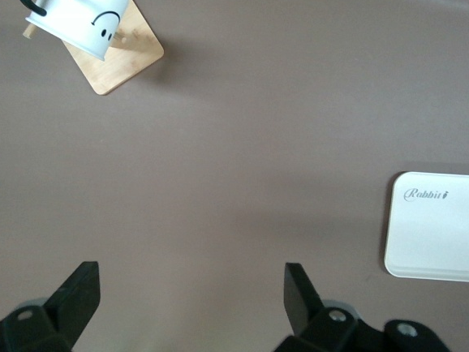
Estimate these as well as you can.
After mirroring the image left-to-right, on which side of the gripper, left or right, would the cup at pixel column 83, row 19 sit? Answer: right
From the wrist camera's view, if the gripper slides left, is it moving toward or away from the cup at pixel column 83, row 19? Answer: toward
